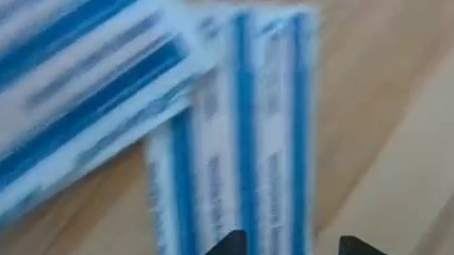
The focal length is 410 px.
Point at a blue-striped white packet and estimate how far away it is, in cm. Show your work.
Position in the image: (230, 151)
Edge pixels: (147, 144), (313, 148)
Apparent size = √((313 - 147)² + (148 - 144)²) = 166 px
True size ≈ 5.3 cm
Depth = focal length · true size / apparent size = 410 · 5.3 / 166 = 13.1 cm
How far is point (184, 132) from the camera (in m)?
0.12
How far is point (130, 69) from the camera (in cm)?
10.5
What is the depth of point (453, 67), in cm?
15.2
